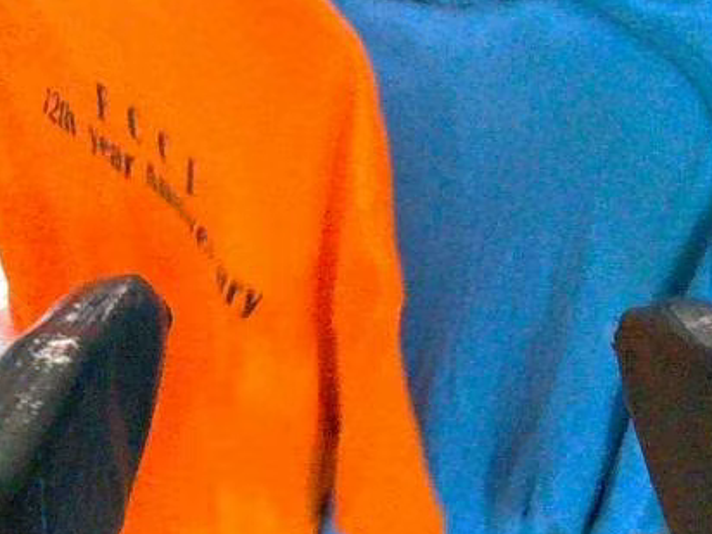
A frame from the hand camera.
[request] Going by depth from the camera, is the point at 702,4 the nearer one relative to the point at 410,7? Return a boolean.
[reply] true
[request] Guess how far the point at 572,54 is from the lens. Measure in cm.
[reply] about 24.6 centimeters
[request] How far does the point at 519,484 lie from the point of view of this shot in cm?
[reply] about 29.1 centimeters
[request] Is it more than 10 centimeters from the camera to the point at 559,486? Return a boolean.
[reply] true
[request] depth from camera for the point at 614,30
Measure in cm.
[reply] about 24.1 centimeters
[request] So how far away from us is the point at 363,184 in this picture in cm?
[reply] about 24.0 centimeters
